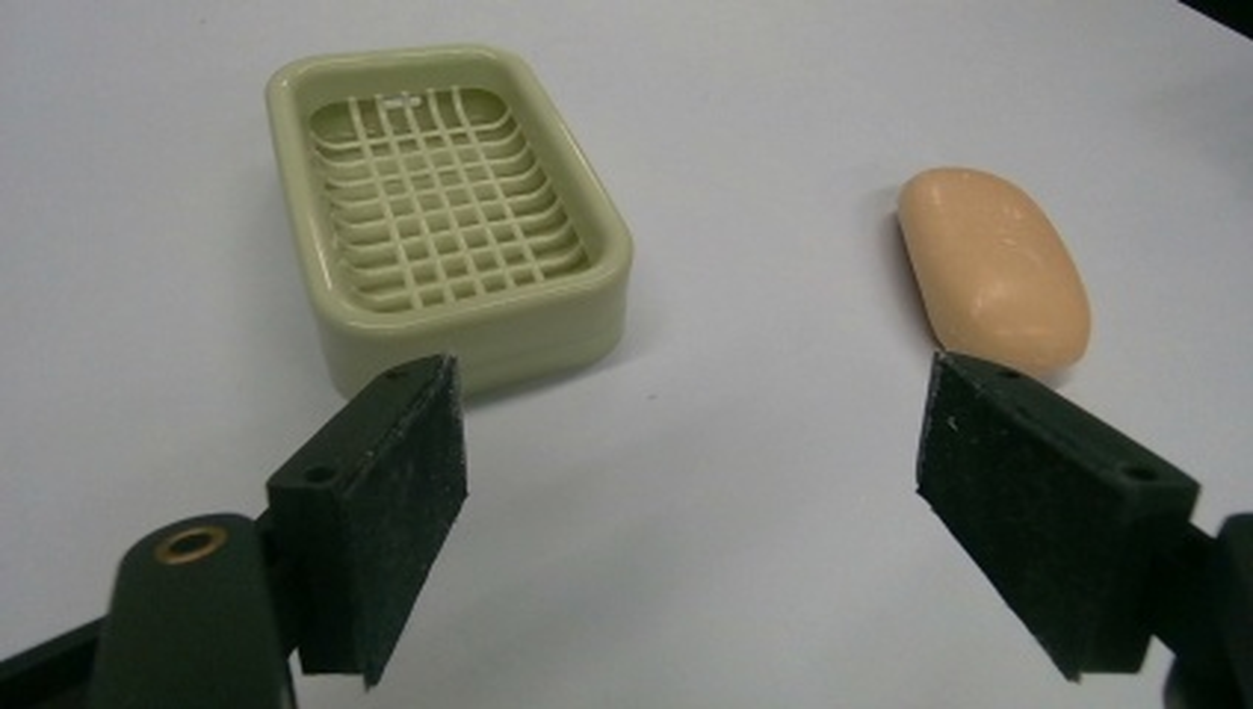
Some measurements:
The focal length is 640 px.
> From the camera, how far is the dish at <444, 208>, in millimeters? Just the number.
193
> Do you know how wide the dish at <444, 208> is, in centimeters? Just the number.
8.0
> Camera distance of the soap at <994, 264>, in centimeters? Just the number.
20.5
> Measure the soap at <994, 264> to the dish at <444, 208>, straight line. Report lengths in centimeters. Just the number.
17.4
